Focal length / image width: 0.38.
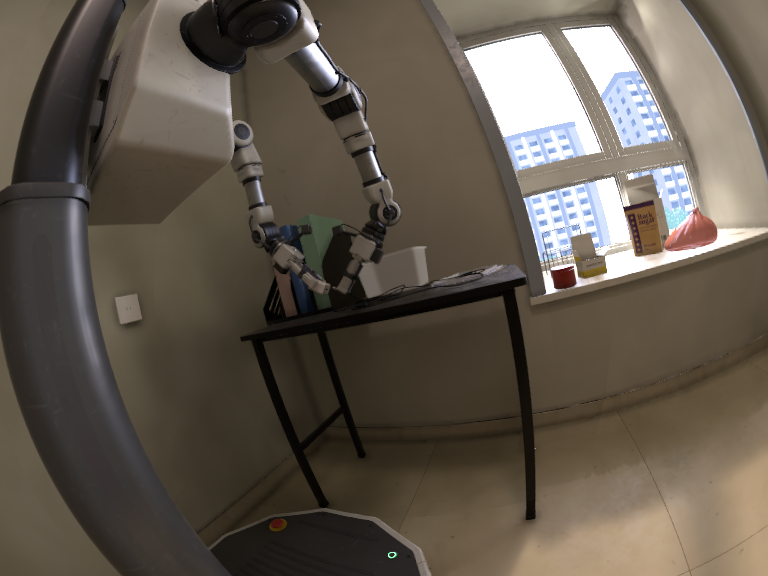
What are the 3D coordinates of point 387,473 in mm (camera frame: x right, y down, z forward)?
(14, 744, 1012)

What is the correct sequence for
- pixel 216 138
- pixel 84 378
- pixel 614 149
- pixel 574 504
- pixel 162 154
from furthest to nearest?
pixel 614 149, pixel 574 504, pixel 216 138, pixel 162 154, pixel 84 378

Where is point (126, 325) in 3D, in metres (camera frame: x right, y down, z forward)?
(-0.817, 0.119, 0.670)

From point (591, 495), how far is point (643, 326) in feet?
2.137

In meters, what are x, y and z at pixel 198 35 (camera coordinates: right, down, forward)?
(-0.229, -0.312, 0.211)

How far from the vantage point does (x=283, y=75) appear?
4.007 ft

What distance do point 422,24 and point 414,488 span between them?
1908mm

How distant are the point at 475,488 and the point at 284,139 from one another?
1691 mm

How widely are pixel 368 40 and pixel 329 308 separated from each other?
48.78 inches

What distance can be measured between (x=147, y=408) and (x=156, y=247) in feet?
1.824

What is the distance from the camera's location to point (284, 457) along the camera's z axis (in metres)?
1.131

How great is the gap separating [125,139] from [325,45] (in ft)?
4.654

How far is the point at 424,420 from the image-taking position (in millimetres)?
1197

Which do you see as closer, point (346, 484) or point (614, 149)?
point (346, 484)

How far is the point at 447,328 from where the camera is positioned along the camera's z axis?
1104 mm

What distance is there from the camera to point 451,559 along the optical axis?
52.6 centimetres

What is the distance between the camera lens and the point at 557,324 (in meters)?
0.943

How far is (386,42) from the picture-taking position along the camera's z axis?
100.3 cm

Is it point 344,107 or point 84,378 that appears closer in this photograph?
point 84,378

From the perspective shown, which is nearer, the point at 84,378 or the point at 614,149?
the point at 84,378

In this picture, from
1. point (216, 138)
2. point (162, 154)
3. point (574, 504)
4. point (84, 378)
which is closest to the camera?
point (84, 378)

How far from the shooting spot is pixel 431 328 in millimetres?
1128

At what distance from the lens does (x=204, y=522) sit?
66.6 centimetres
